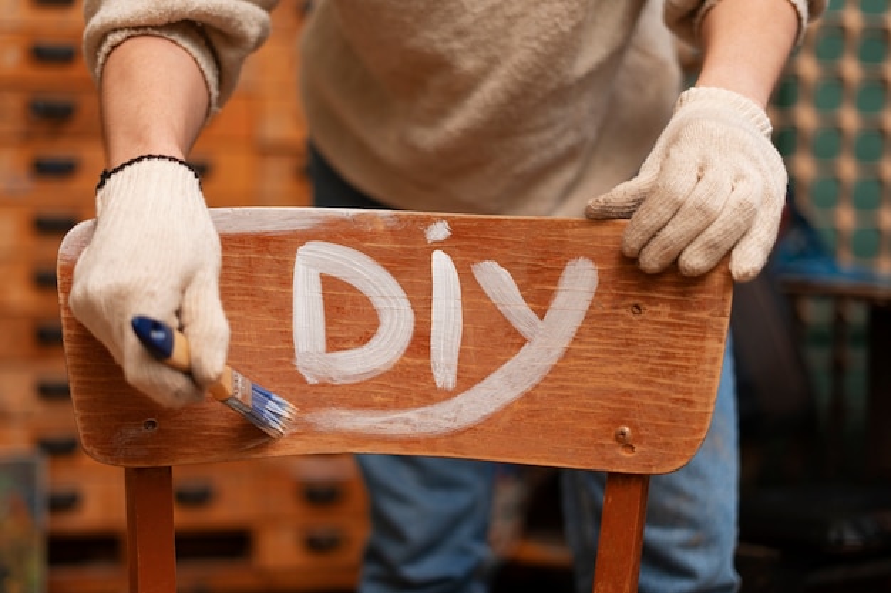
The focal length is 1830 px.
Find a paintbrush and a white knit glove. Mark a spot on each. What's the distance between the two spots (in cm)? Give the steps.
Paintbrush: pixel (222, 388), depth ≈ 107.7 cm
White knit glove: pixel (153, 276), depth ≈ 106.3 cm
Difference across the image ≈ 7.7 cm
Depth difference = 107.7 - 106.3 = 1.4 cm
Total distance = sqrt(difference across the image^2 + depth difference^2) = sqrt(7.7^2 + 1.4^2) = 7.8 cm
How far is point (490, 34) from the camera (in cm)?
138.0
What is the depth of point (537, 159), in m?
1.441
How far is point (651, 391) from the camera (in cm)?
118.6
